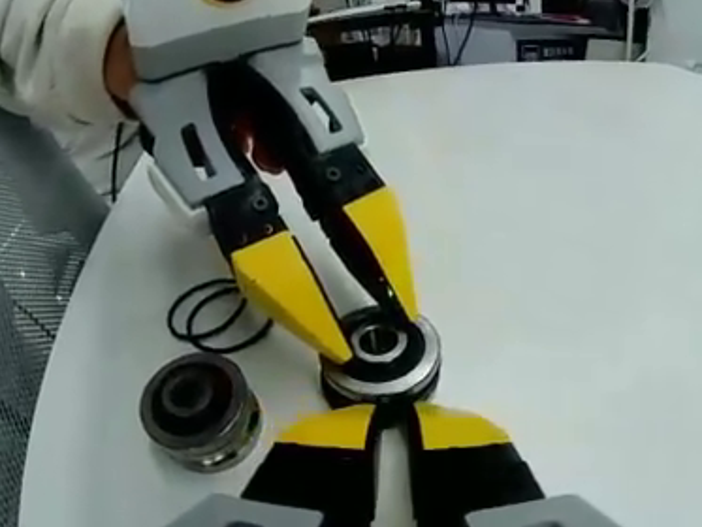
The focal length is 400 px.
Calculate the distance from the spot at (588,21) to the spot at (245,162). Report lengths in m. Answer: 2.554m
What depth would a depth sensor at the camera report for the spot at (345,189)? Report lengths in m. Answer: 0.137m
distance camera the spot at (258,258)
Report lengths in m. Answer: 0.122m
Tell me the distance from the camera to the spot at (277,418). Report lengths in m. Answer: 0.134m
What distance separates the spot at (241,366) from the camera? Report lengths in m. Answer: 0.155m
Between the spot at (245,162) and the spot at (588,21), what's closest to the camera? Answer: The spot at (245,162)
